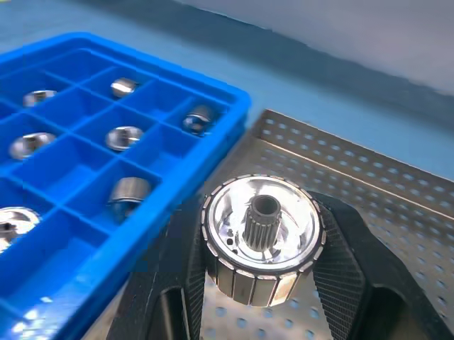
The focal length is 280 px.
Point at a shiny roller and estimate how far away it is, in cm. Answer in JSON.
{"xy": [263, 237], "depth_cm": 7.4}
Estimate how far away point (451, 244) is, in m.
0.26
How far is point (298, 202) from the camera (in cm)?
8.3
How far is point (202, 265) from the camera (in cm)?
7.6
